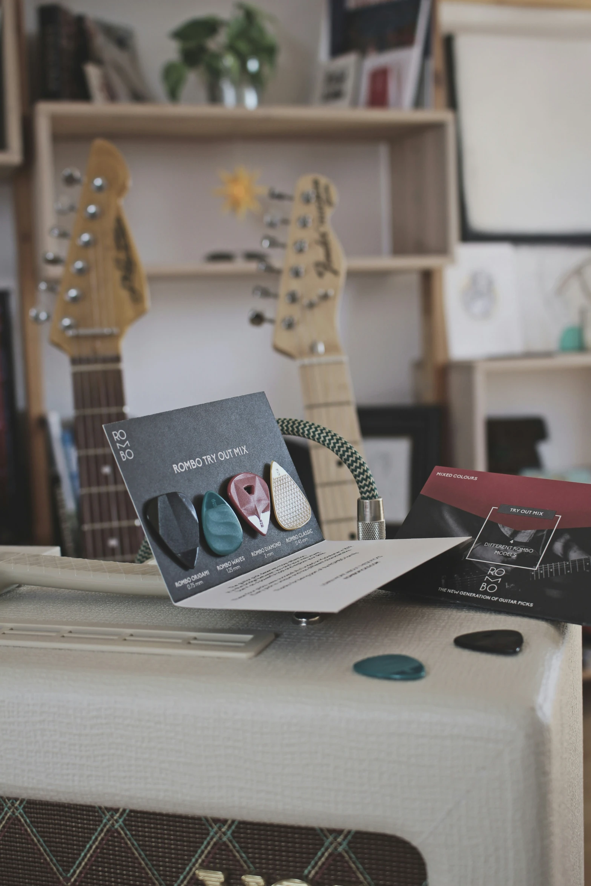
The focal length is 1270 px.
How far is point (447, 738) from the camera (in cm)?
50.5
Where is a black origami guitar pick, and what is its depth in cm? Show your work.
Location: (175, 525)
Edge pixels: (161, 495), (193, 566)
Size in the image = √((193 - 161)² + (566 - 495)²) = 78 px
Real size ≈ 3.7 cm
Distance = focal length · real size / size in the image = 1270 · 3.7 / 78 = 60.2 cm
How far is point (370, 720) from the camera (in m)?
0.514
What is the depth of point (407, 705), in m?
0.512
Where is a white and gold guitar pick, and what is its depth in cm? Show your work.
Location: (288, 500)
Edge pixels: (273, 462), (298, 528)
Size in the image = √((298 - 273)² + (528 - 462)²) = 71 px
Real size ≈ 3.8 cm
Distance = focal length · real size / size in the image = 1270 · 3.8 / 71 = 68.0 cm
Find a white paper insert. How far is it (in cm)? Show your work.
Location: (321, 575)
Edge pixels: (178, 604), (462, 540)
Size in the image = √((462 - 178)² + (604 - 540)²) = 291 px
Real size ≈ 13.7 cm
Distance = focal length · real size / size in the image = 1270 · 13.7 / 291 = 59.8 cm
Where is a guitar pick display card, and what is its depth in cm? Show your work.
Location: (242, 513)
Edge pixels: (104, 425), (367, 593)
Size in the image = √((367 - 104)² + (593 - 425)²) = 312 px
Real size ≈ 15.3 cm
Distance = focal length · real size / size in the image = 1270 · 15.3 / 312 = 62.3 cm
